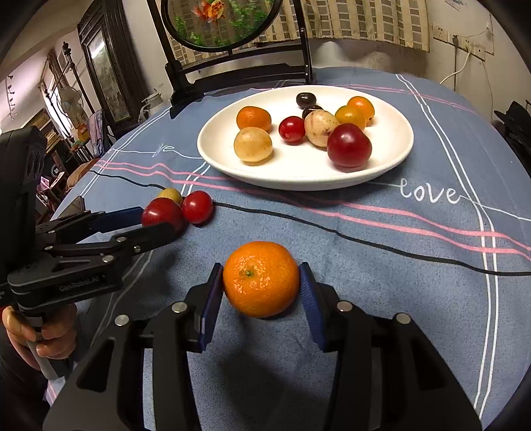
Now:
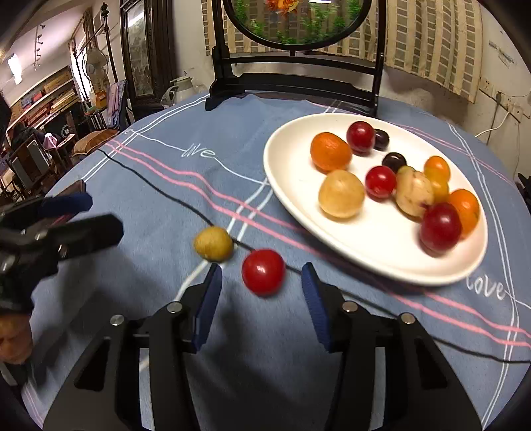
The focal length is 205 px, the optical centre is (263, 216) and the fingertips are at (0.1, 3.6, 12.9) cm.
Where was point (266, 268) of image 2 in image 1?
[196, 202]
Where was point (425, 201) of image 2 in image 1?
[327, 129]
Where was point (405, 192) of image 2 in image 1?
[308, 129]
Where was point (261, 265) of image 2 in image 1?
[192, 201]
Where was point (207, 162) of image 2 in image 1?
[168, 155]
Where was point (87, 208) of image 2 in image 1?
[87, 212]
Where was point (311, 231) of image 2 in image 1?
[230, 175]
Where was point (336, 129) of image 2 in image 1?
[265, 103]
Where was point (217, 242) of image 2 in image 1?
[169, 198]
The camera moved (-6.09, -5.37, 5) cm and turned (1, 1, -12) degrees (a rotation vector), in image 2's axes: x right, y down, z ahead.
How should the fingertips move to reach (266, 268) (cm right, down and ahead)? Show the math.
In image 1: (196, 202)
Lens distortion: small
Without the rotation = (196, 202) rotated by (-1, -1, 12) degrees = (196, 191)
Parallax in y = 191 - 268 = -77 px
Pixels from centre = 191 - 216 = -25 px
Depth = (focal length · move down - pixels from centre · move ahead) / parallax = (205 · (-5.37) - (-25) · 5) / (-77) = (-1100.85 - (-125)) / (-77) = -975.85 / (-77) = 12.7 cm
Right of the camera = (x - centre x) · depth / focal length = (266 - 263) · 12.7 / 205 = 0.2 cm
Down from the camera = (y - centre y) · depth / focal length = (268 - 216) · 12.7 / 205 = 3.2 cm
Offset = (right, down, depth) - fingertips = (0.2, 3.2, 12.7) - (0.1, 3.6, 12.9) = (0.1, -0.4, -0.2) cm
Between the fingers? yes
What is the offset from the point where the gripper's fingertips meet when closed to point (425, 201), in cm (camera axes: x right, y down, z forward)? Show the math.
In image 1: (327, 129)
Lens distortion: too large to triangulate
Depth ≈ 13.2 cm
Right of the camera ≈ 13.7 cm
Down from the camera ≈ -1.3 cm
Offset = (right, down, depth) - fingertips = (13.7, -1.3, 13.2) - (0.1, 3.6, 12.9) = (13.6, -4.9, 0.3) cm
Between the fingers? no
